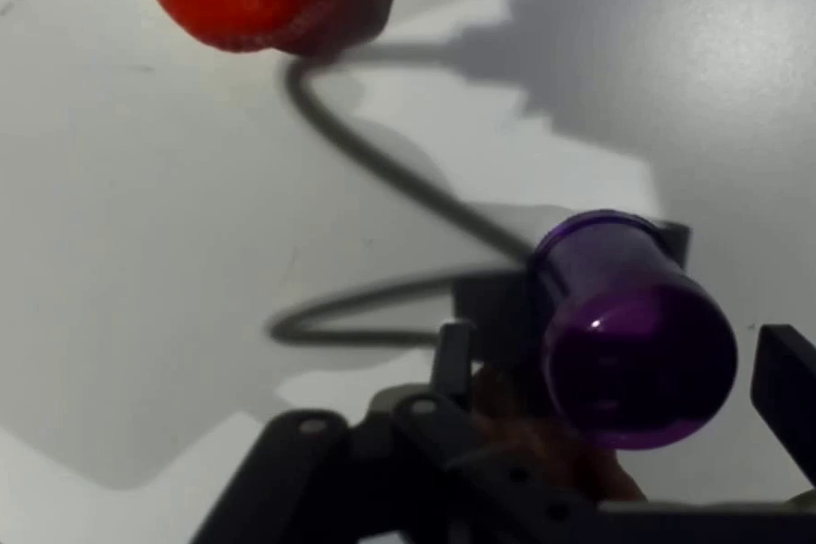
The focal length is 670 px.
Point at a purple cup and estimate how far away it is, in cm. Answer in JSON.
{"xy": [637, 360], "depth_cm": 15.5}
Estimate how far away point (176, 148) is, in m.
0.190
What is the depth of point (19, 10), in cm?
17.5
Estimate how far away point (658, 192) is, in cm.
20.0
